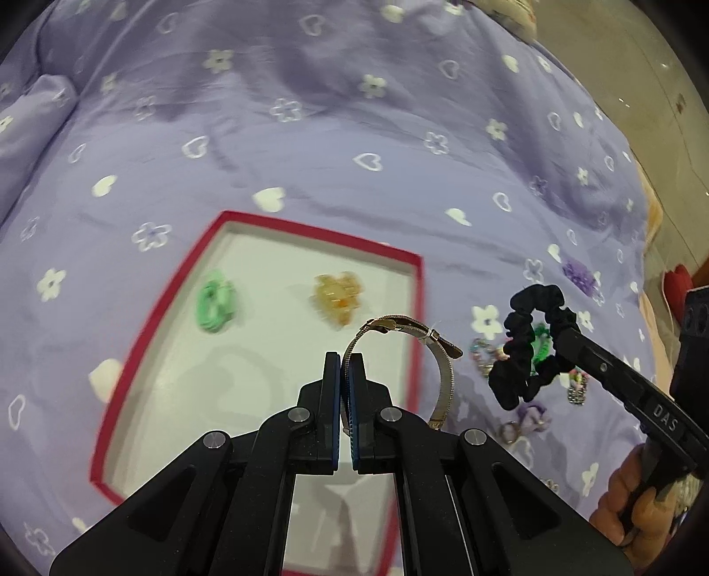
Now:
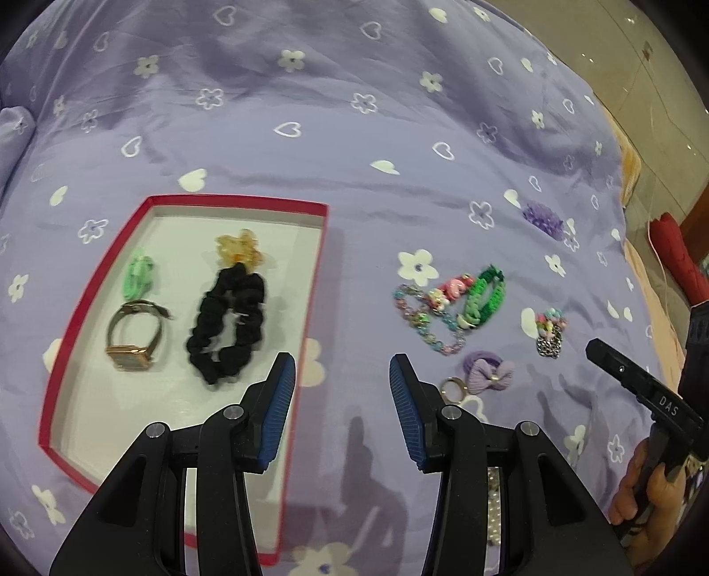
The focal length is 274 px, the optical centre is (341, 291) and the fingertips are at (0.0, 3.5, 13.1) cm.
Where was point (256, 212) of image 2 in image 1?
[346, 250]
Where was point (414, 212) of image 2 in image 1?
[484, 267]
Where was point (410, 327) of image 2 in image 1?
[482, 377]
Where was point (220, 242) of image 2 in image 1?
[320, 282]
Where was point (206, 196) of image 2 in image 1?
[292, 223]
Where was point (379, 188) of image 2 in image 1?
[455, 239]
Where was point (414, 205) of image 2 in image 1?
[484, 260]
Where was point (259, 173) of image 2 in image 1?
[343, 205]
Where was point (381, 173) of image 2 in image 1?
[455, 222]
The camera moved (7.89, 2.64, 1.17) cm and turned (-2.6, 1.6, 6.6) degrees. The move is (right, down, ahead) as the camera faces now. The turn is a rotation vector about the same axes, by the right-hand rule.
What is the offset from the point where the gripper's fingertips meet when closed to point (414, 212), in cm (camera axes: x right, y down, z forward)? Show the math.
Same point in image 1: (484, 267)
Lens distortion: too large to triangulate
Depth: about 29.7 cm
Right of the camera: about 8.4 cm
Down from the camera: about -9.1 cm
Offset = (right, down, depth) - fingertips = (8.4, -9.1, 29.7) - (0.0, 3.5, 13.1) = (8.4, -12.6, 16.6) cm
Between the fingers? no
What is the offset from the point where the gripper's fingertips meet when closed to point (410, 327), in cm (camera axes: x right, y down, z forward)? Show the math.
Same point in image 1: (482, 377)
Lens distortion: too large to triangulate
Depth: about 22.5 cm
Right of the camera = (x - centre x) * depth / focal length = (410 - 341) * 22.5 / 274 = 5.7 cm
Down from the camera = (y - centre y) * depth / focal length = (327 - 291) * 22.5 / 274 = 3.0 cm
Offset = (right, down, depth) - fingertips = (5.7, 3.0, 22.5) - (0.0, 3.5, 13.1) = (5.7, -0.5, 9.4) cm
Between the fingers? no
